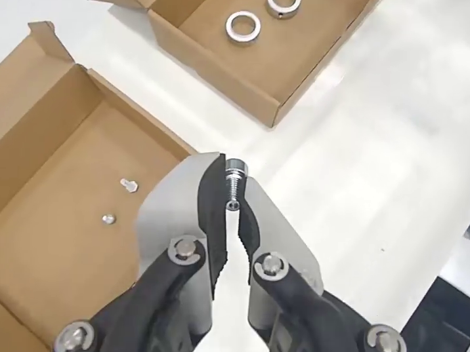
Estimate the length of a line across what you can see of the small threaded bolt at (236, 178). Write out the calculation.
Real span ≈ 2.1 cm
Endpoints: (236, 158), (236, 210)
Span in pixels = 210 - 158 = 52 px
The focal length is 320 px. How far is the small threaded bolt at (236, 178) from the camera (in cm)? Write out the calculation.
Distance from the camera = focal length · real span / span in pixels = 320 · 2.1 / 52 = 12.9 cm
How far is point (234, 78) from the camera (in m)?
0.38
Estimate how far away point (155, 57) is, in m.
0.46
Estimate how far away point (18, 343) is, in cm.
34.9
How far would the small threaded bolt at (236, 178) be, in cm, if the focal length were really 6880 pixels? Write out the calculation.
Distance from the camera = focal length · real span / span in pixels = 6880 · 2.1 / 52 = 277.8 cm
